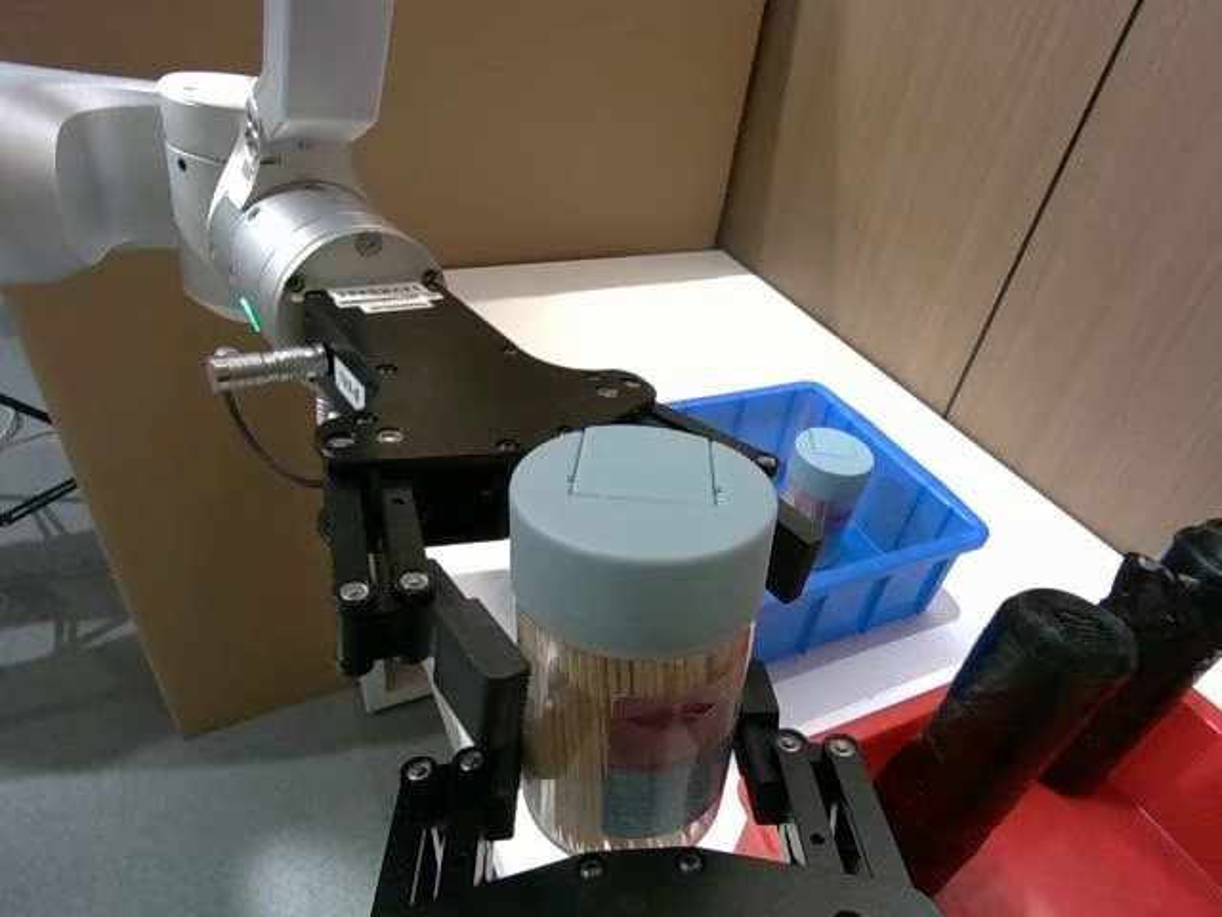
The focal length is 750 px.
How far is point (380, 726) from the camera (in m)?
1.050
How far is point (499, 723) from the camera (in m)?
0.122
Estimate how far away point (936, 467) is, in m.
0.619
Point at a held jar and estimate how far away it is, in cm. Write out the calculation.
Location: (640, 652)
Opposite edges: (518, 639), (753, 639)
Size in the image = 753 - 518 = 235 px
True size ≈ 3.6 cm
Distance from the camera = focal length × true size / size in the image = 750 × 3.6 / 235 = 11.5 cm
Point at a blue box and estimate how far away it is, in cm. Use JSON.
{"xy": [898, 558], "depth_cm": 41.3}
